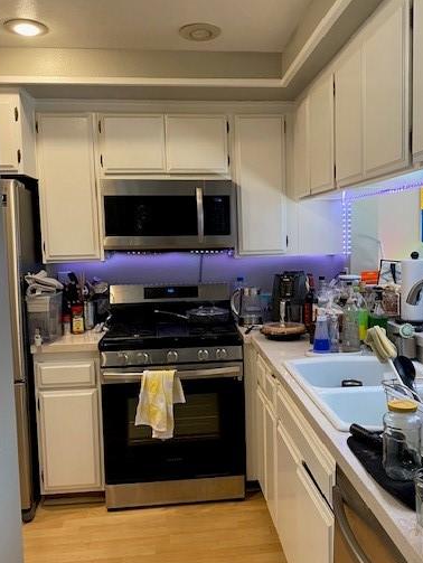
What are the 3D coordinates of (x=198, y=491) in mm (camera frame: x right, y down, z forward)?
(-72, 1194, 2789)

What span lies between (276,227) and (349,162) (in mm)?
1072

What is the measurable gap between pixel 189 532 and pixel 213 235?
1.63 meters

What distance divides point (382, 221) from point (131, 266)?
1.67 meters

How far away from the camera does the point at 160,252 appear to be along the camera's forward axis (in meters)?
3.05

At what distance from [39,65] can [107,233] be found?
3.15 feet

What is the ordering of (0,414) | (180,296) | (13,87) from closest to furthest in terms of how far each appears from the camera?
1. (0,414)
2. (13,87)
3. (180,296)

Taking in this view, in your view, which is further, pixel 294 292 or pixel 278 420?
pixel 294 292

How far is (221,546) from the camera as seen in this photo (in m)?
2.41

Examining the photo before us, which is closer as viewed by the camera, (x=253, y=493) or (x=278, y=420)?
(x=278, y=420)

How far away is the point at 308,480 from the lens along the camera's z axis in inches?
65.5

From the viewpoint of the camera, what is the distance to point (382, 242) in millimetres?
3144

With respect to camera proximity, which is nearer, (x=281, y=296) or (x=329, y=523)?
(x=329, y=523)

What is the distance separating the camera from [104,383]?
2719 mm

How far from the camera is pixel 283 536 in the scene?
7.05 ft

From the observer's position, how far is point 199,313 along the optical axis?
3.07 metres

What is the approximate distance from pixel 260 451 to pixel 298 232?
4.52 ft

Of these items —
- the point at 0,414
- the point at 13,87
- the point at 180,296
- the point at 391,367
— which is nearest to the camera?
the point at 0,414

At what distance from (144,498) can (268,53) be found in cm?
261

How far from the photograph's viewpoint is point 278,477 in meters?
2.23

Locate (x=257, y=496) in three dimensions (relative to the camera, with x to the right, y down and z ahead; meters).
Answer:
(0.27, 1.26, 2.86)

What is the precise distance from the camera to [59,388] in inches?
110

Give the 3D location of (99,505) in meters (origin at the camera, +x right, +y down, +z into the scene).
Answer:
(-0.65, 1.29, 2.87)
